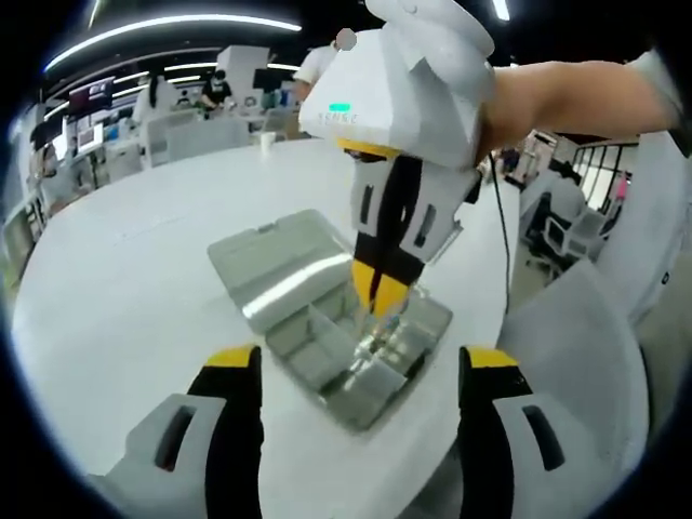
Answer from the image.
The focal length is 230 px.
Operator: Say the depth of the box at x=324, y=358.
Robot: It's 8.6 inches away.
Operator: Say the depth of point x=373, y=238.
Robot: It's 6.2 inches away.
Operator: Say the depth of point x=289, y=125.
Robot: It's 100.9 inches away.
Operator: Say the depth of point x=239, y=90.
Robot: It's 120.3 inches away.
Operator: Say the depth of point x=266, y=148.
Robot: It's 33.7 inches away.
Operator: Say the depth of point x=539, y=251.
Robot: It's 80.3 inches away.
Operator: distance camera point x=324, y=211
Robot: That's 19.1 inches.
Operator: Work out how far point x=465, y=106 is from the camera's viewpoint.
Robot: Somewhere near 2.7 inches.
